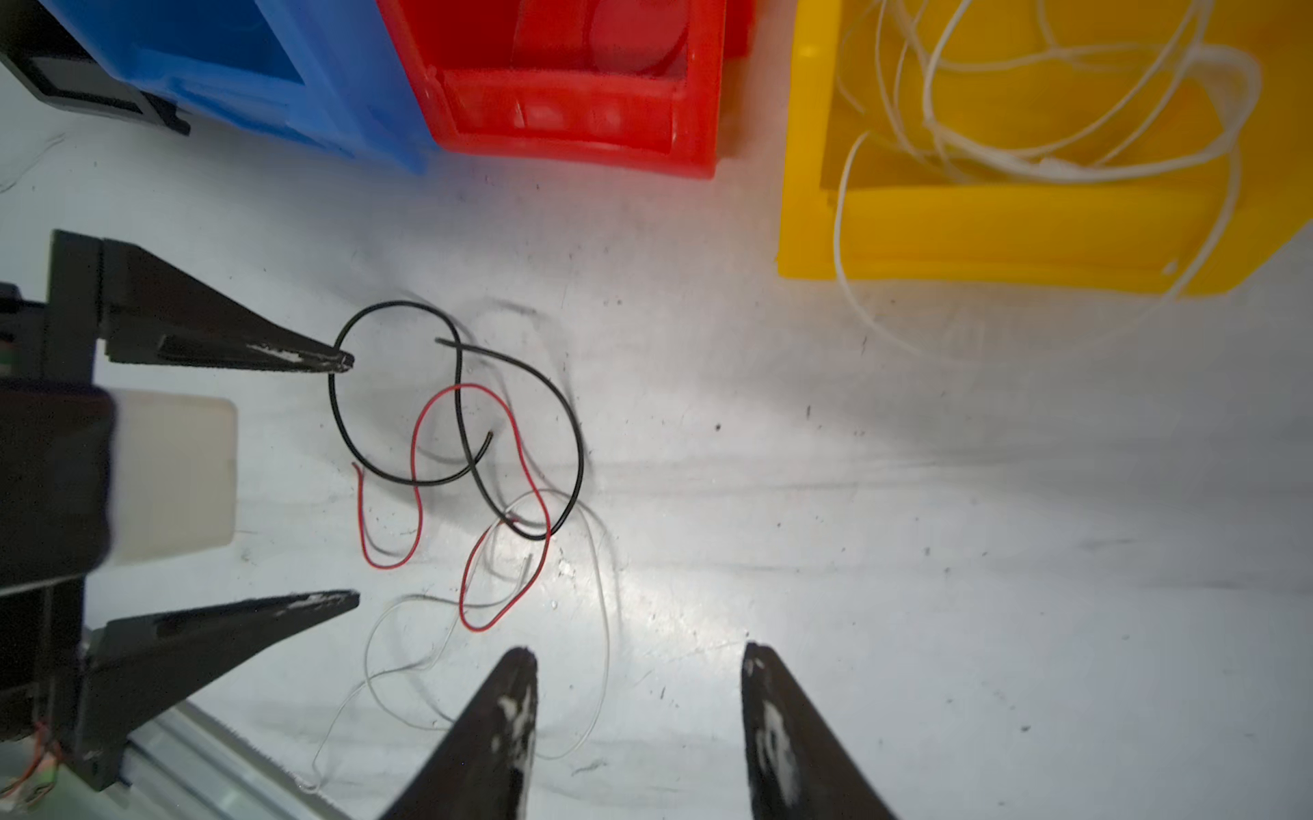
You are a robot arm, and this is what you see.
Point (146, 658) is 123 millimeters above the table.
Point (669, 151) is 33 millimeters above the table.
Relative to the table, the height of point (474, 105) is 40 millimeters.
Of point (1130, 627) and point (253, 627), point (1130, 627) is lower.
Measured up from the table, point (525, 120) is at 36 millimeters.
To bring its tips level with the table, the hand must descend 108 millimeters.
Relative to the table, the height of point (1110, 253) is 34 millimeters.
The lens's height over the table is 197 millimeters.
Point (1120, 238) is 38 millimeters above the table.
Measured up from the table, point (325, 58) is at 73 millimeters.
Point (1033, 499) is 0 millimeters above the table.
